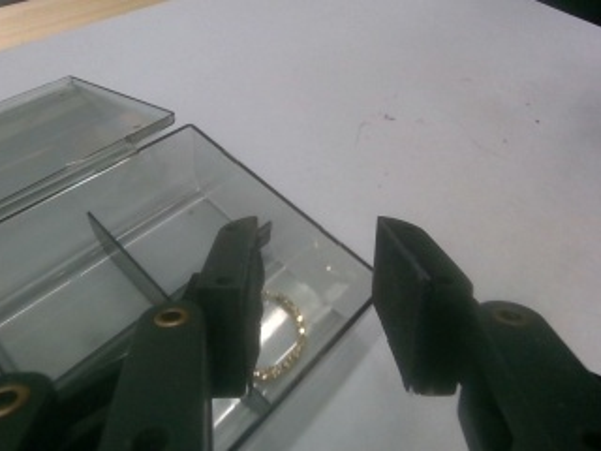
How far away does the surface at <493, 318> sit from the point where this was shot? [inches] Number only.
2.7
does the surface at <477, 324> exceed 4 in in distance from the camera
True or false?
False
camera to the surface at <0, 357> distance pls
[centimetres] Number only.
14.8
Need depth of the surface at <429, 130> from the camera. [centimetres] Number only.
30.0
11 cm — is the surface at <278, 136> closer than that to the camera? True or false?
False
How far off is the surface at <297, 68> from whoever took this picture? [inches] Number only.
12.7
